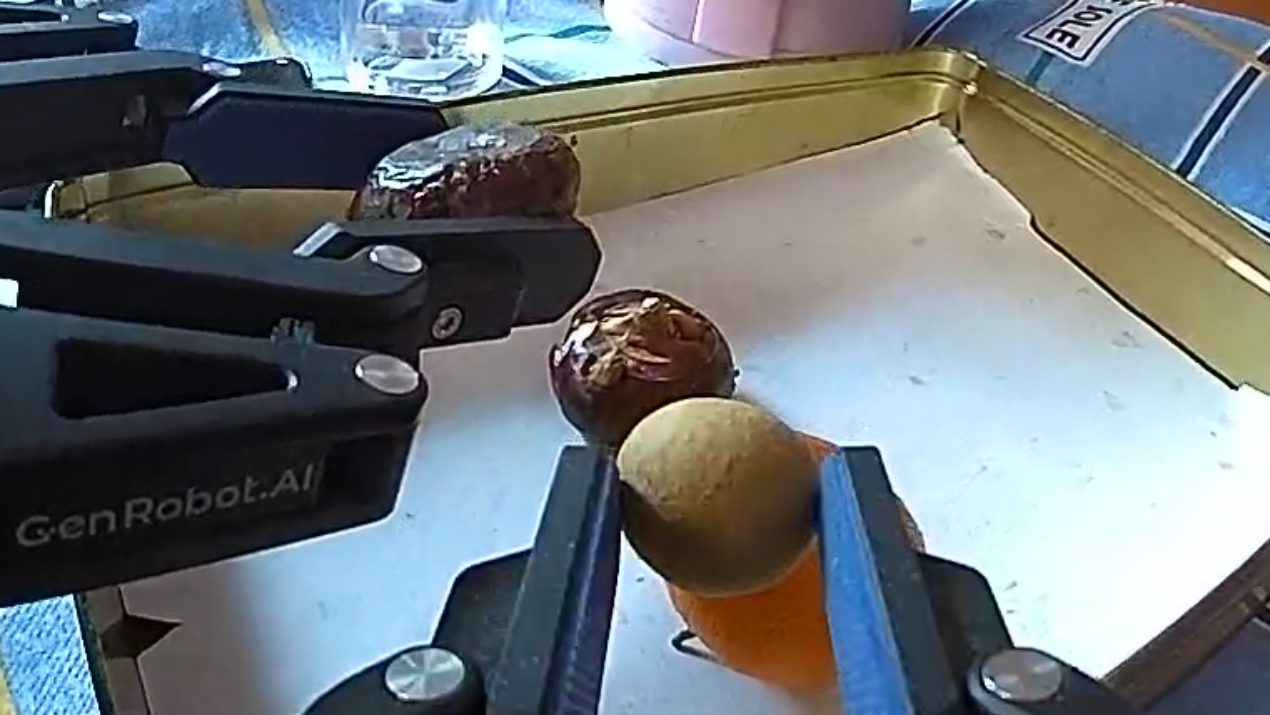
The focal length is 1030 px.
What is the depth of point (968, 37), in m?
0.45
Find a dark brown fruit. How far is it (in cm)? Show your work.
Pixel: (628, 356)
Edge pixels: (556, 396), (710, 322)
Apparent size = √((710 − 556)² + (396 − 322)²) = 171 px
Real size ≈ 3.7 cm
Distance = focal length × real size ÷ apparent size = 1030 × 3.7 ÷ 171 = 22.3 cm
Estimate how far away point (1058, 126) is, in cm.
31.7
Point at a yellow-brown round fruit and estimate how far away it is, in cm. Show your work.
Pixel: (720, 483)
Edge pixels: (717, 398), (717, 595)
Apparent size = 595 − 398 = 197 px
Real size ≈ 2.5 cm
Distance = focal length × real size ÷ apparent size = 1030 × 2.5 ÷ 197 = 13.1 cm
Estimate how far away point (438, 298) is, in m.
0.14
